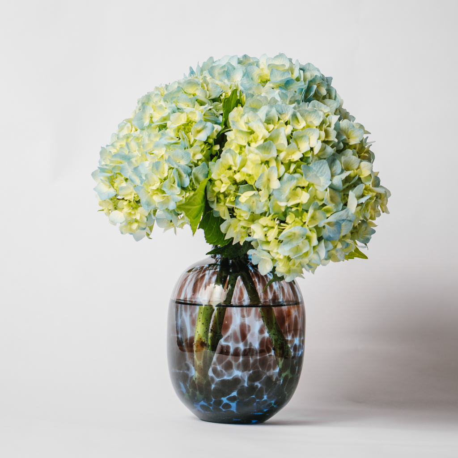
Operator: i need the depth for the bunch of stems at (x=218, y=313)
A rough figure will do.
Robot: ~1.20 m
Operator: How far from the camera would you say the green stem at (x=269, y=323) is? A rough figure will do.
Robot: ~1.20 m
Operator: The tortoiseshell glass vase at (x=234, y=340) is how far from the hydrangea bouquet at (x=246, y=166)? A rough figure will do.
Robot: ~0.24 m
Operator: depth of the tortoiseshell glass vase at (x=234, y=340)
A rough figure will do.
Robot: ~1.19 m
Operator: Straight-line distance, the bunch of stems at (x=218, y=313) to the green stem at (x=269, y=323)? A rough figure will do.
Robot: ~0.06 m
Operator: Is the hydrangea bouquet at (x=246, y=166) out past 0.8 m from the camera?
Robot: yes
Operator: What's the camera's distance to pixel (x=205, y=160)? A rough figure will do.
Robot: ~1.11 m
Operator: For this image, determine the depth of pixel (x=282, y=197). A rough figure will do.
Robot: ~1.04 m
